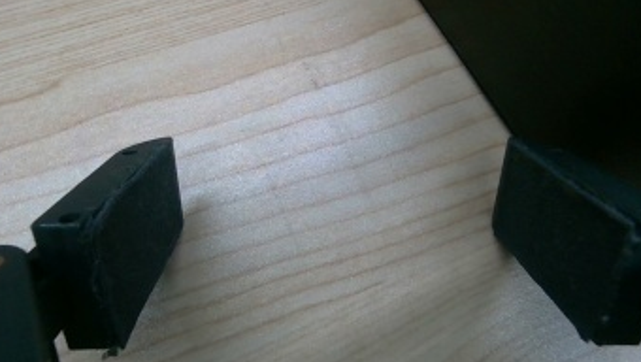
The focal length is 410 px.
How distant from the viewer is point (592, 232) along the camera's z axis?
6.7cm

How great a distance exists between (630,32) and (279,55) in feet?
0.274

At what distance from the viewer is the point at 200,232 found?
0.099 metres

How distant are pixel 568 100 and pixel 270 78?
0.075 m

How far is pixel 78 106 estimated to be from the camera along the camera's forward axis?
11.1 centimetres

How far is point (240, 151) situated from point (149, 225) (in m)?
0.037

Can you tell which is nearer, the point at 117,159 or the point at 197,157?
the point at 117,159

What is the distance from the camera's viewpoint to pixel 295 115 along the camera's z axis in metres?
0.113

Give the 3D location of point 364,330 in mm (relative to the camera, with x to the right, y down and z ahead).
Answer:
(10, 33, 92)

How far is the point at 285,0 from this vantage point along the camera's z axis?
0.130m

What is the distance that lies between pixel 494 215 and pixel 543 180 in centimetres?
2.5

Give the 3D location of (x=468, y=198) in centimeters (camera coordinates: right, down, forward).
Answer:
(3.8, 0.4, 10.5)

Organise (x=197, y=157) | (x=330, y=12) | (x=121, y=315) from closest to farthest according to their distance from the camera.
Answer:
(x=121, y=315) → (x=197, y=157) → (x=330, y=12)

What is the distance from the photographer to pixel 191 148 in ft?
0.353

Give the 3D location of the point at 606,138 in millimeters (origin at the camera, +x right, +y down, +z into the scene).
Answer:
(59, -9, 85)

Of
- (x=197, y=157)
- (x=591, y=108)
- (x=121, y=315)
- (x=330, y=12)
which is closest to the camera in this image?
(x=121, y=315)

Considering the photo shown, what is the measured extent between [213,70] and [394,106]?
5.3 cm

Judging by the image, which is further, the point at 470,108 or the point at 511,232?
the point at 470,108

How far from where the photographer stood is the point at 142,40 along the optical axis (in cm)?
12.1

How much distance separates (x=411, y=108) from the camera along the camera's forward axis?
0.379ft

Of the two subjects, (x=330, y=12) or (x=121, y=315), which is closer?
(x=121, y=315)

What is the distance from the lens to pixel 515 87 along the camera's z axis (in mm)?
103

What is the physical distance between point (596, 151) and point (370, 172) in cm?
4.9
